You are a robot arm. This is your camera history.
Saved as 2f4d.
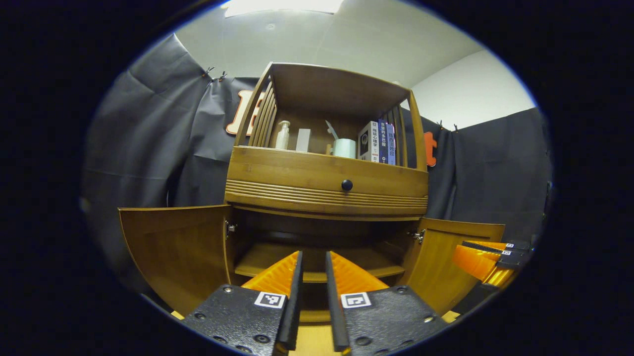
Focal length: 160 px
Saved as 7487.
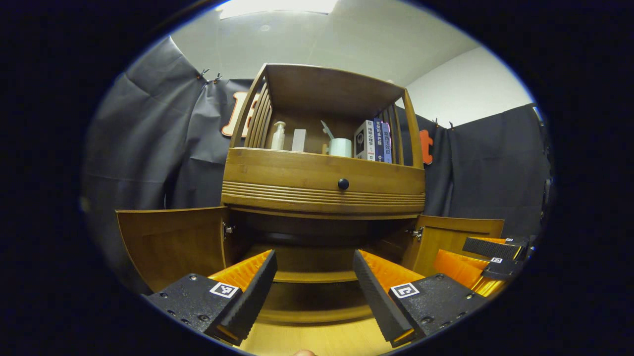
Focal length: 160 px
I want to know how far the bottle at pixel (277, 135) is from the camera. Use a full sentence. The z-distance from the camera to the bottle at pixel (277, 135) is 58.8 cm.
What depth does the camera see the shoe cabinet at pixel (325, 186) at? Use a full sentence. Measured from the camera, the shoe cabinet at pixel (325, 186) is 34.0 cm away.
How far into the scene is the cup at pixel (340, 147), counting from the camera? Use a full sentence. From where the picture was taken, the cup at pixel (340, 147) is about 49.8 cm away.
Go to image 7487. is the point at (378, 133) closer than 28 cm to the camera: nope
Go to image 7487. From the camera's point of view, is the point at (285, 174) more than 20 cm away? yep
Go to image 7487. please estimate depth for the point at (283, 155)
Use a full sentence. The picture puts the point at (283, 155) at a depth of 33.5 cm.
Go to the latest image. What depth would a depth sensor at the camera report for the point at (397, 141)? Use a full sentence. The distance between the lens and the point at (397, 141) is 57.3 cm.
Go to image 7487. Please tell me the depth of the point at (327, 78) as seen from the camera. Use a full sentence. The z-distance from the camera to the point at (327, 78) is 51.3 cm.
